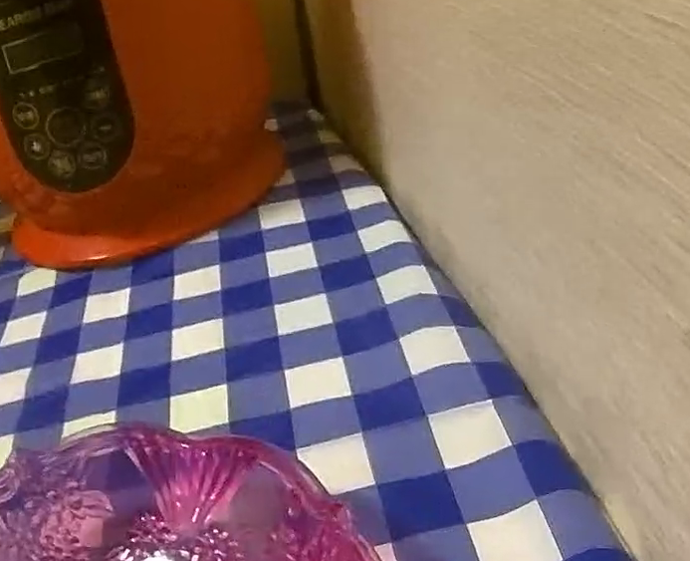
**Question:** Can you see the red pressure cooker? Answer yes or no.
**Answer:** Yes

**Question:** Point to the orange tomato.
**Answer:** Not found

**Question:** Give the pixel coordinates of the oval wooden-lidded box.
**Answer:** Not in this picture

